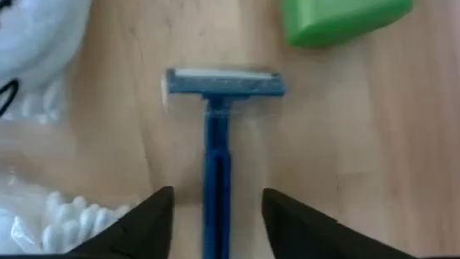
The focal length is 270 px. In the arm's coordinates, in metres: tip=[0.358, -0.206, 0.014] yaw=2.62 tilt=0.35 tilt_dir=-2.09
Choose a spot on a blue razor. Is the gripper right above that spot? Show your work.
Blue razor: pixel (215, 166)
Going straight down, the gripper lands at: (219, 199)
Error right in the image ≈ -0.002 m
Error up in the image ≈ 0.014 m
Image right, in the arm's axes = (cos(yaw), sin(yaw)) = (cos(2.62), sin(2.62)) = (-0.867, 0.498)
Image up, in the arm's axes = (-sin(yaw), cos(yaw)) = (-0.498, -0.867)
Move = error right * image right + error up * image up = -0.002 * (-0.867, 0.498) + 0.014 * (-0.498, -0.867) = (-0.005, -0.013) m
Goal = tip + move = (0.358, -0.206) + (-0.005, -0.013) = (0.353, -0.219) m
Length of the move = sqrt((-0.005)^2 + (-0.013)^2) = 0.014 m
Lined up (within 0.02 m)? 0.014 < 0.02, so yes
